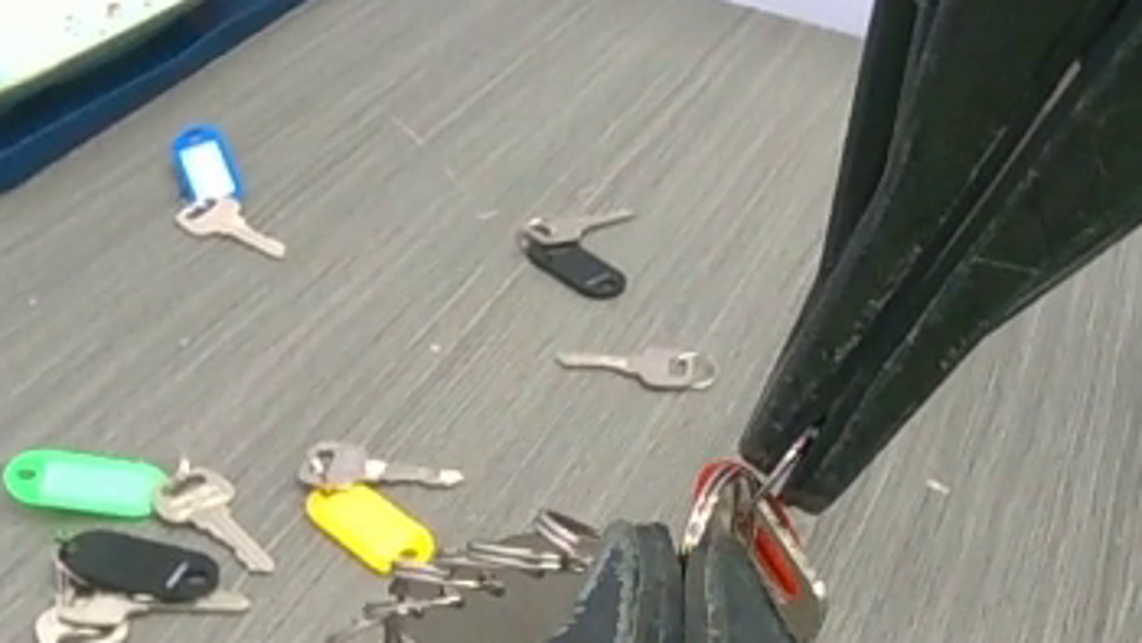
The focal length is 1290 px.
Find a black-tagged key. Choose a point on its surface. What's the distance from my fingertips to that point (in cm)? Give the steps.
Where the fingertips would meet: pixel (678, 562), depth ≈ 14.9 cm
Black-tagged key: pixel (122, 563), depth ≈ 38.2 cm
Ahead = object depth − fingertip depth = 38.2 − 14.9 = 23.3 cm
Right of the fingertips ≈ -17.2 cm
Down from the fingertips ≈ 2.9 cm
Distance = √(ahead² + right² + down²) = √(23.3² + (-17.2)² + 2.9²) = 29.1 cm
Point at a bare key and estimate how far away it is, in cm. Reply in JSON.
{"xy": [194, 497], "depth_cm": 40.8}
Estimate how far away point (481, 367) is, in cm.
47.8
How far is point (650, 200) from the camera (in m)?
0.578
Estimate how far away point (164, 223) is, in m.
0.524
